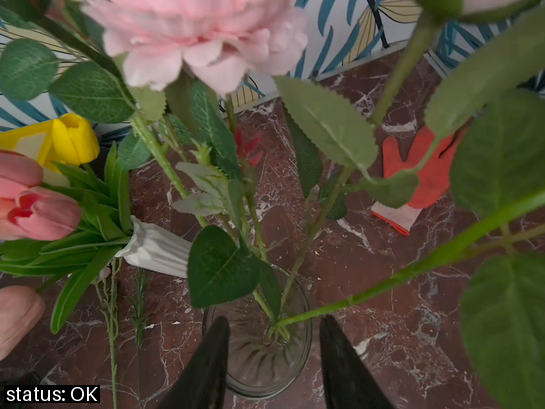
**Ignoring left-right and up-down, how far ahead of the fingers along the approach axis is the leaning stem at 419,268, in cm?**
Approx. 1.4 cm.

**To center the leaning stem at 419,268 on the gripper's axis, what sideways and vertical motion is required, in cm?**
Go 6.0 cm to the right and 1.6 cm up.

